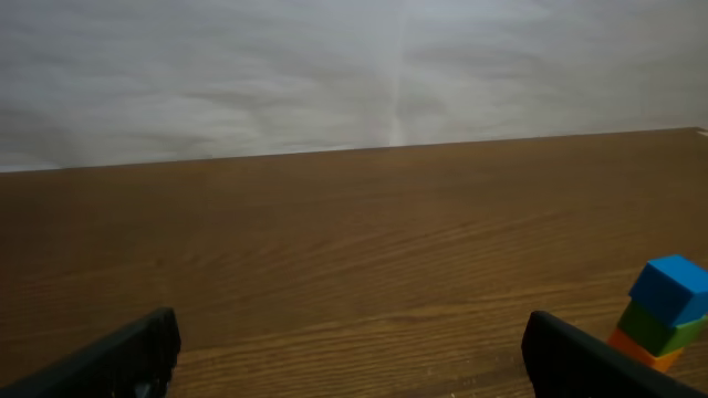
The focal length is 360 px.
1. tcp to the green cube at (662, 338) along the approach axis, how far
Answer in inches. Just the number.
3.7
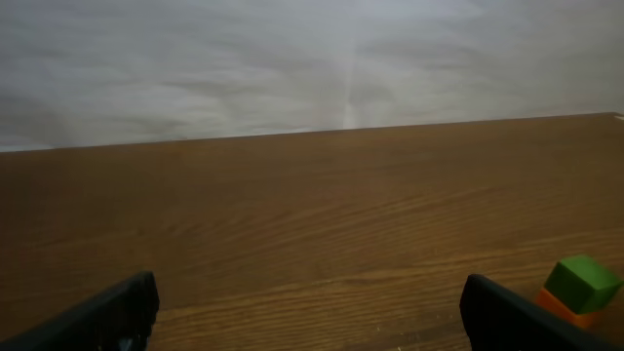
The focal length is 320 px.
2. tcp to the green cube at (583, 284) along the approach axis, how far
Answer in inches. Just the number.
3.8
